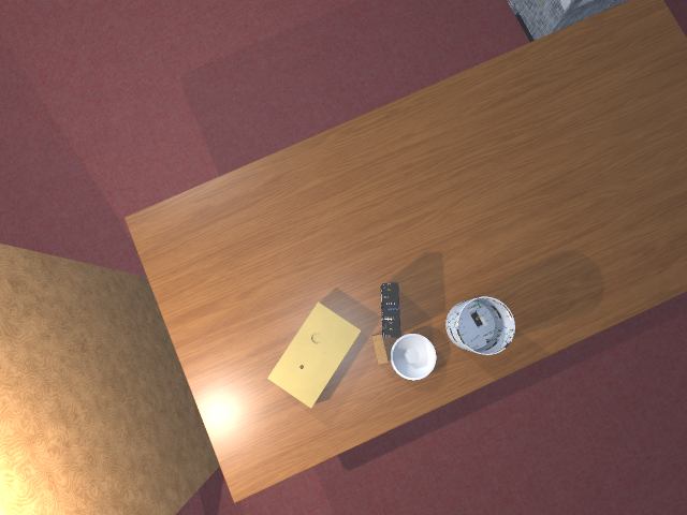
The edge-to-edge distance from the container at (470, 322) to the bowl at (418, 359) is 4.4cm.
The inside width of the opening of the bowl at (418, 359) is 9.0cm.
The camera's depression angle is 82 deg.
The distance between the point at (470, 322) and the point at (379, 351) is 22.0cm.
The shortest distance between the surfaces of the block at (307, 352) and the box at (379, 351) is 2.6cm.
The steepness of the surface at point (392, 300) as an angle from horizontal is 0 deg.
